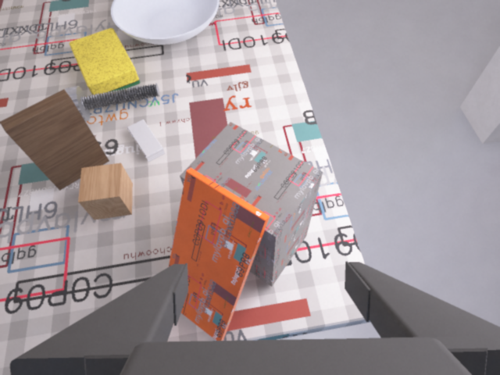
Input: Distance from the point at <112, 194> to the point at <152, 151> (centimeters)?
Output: 9
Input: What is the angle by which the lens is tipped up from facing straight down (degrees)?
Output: 31
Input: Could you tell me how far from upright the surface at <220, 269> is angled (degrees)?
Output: 28
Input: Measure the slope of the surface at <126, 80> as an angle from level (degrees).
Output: 89
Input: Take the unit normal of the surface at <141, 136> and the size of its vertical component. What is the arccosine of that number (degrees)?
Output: 0
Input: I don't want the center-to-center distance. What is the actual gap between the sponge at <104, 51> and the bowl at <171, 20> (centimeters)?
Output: 1
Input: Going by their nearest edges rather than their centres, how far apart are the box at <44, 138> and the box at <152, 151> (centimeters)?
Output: 4
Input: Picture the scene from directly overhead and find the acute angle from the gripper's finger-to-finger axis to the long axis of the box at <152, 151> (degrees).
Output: 57
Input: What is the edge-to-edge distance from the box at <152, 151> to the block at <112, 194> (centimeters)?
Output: 3
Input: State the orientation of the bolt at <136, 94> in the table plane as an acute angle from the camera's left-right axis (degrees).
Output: 13
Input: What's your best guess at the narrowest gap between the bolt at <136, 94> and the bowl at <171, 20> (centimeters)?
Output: 8
